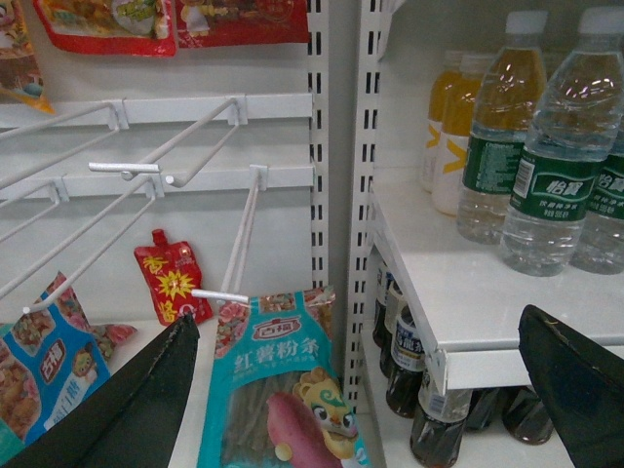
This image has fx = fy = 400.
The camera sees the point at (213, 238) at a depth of 61.5 centimeters.
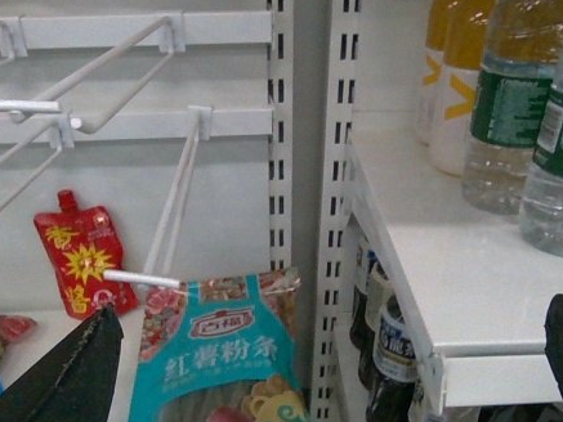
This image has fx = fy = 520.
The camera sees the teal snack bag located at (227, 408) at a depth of 48.5 centimeters.
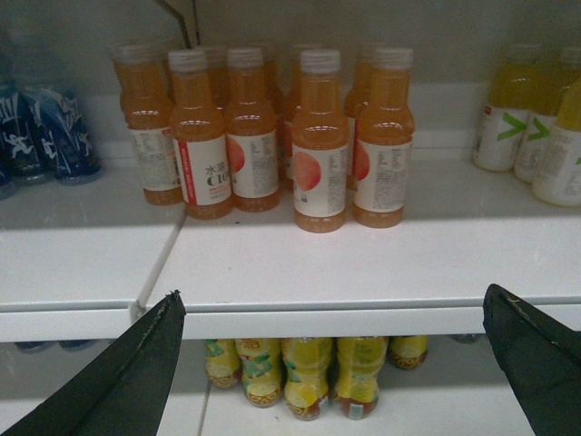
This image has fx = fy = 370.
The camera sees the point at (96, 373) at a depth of 7.0 centimeters.
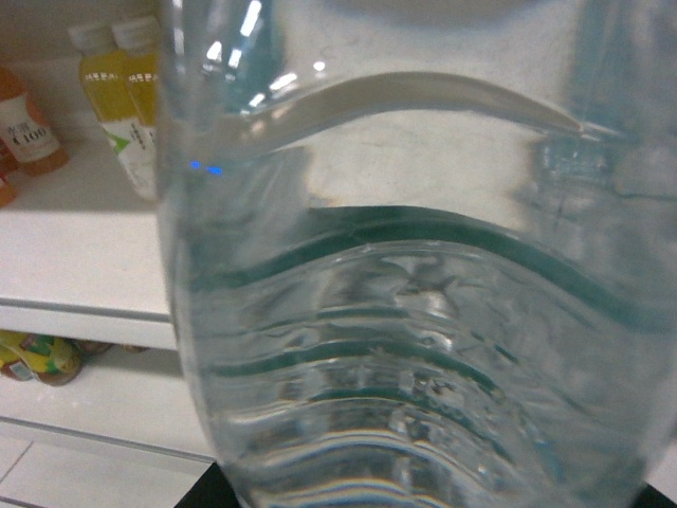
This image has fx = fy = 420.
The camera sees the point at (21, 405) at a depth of 66.5 centimeters.
